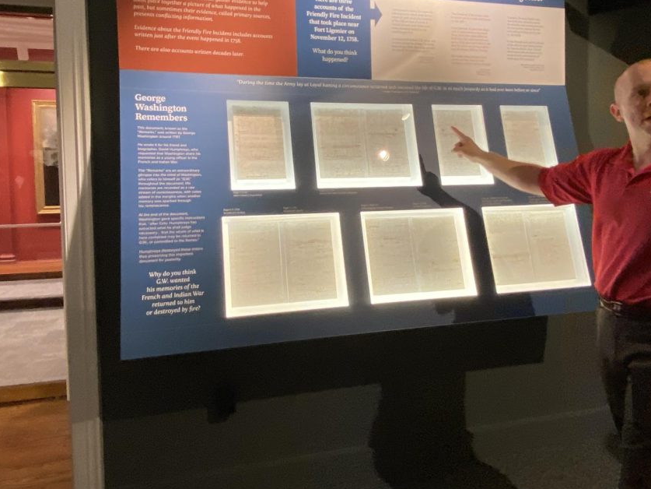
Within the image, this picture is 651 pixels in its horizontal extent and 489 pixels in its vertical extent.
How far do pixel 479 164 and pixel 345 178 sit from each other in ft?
1.96

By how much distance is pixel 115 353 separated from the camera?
82.1 inches

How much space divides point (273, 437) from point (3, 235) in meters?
3.26

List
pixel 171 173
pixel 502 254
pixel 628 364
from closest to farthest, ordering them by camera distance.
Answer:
pixel 628 364 < pixel 171 173 < pixel 502 254

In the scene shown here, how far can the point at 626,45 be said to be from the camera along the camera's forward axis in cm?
259

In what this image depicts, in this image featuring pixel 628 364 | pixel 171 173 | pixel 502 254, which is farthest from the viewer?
pixel 502 254

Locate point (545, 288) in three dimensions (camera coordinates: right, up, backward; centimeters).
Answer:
(95, -19, -225)

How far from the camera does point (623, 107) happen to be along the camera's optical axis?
154 cm

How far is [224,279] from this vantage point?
192cm

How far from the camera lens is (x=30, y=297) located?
4.83 metres

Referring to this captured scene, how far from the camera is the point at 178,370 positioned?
215cm

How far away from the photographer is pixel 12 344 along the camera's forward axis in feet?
13.6

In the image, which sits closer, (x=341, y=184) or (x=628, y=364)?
(x=628, y=364)

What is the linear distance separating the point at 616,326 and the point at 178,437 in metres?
1.67

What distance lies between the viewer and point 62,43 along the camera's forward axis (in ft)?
6.17

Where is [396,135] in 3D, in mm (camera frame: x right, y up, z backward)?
(293, 449, -2123)

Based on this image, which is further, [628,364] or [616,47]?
[616,47]

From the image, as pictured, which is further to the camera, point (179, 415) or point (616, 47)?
point (616, 47)

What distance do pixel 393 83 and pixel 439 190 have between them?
0.48 meters

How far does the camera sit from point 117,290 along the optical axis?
6.74ft

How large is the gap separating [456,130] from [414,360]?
105 centimetres

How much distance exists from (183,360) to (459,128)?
150 centimetres

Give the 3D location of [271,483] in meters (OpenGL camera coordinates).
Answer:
(-0.23, -1.01, -2.28)
